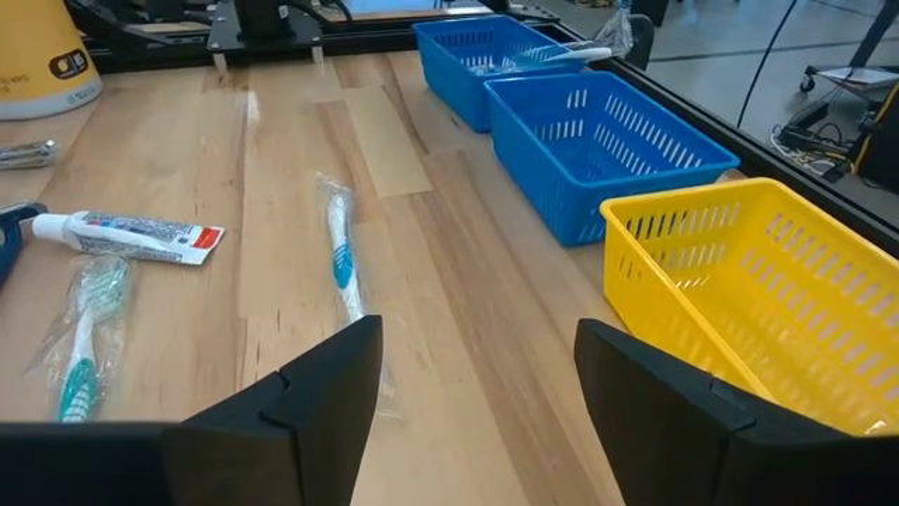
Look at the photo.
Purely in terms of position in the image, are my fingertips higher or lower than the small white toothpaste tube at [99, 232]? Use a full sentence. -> In the image, the fingertips appear lower than the small white toothpaste tube at [99, 232].
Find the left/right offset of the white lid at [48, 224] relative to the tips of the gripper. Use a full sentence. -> Taken left-right from the claw, the white lid at [48, 224] is located 9.8 in to the left.
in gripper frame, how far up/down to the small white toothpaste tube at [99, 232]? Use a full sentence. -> The gripper's vertical error to the small white toothpaste tube at [99, 232], expressed in its own frame, is 1.0 in down.
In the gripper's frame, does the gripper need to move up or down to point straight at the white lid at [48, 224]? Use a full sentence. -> To aim directly at the white lid at [48, 224], the end effector must shift, in its own frame, down.
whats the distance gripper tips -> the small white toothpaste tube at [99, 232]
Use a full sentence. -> Distance from the claw tips to the small white toothpaste tube at [99, 232] is estimated at 10.5 in.
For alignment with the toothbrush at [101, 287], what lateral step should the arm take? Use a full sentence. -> The left/right gap between the gripper fingers and the toothbrush at [101, 287] measures 7.6 in to the left.
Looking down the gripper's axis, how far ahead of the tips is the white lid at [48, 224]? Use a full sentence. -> Counting only the direction the gripper points, the white lid at [48, 224] is ahead of the jaw tips by 6.5 in.
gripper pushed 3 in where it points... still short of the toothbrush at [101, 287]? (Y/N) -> Y
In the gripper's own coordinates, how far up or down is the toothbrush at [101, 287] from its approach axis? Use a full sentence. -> The TCP, moving up or down in the end effector's frame to center on the toothbrush at [101, 287], needs to go 1.8 in down.
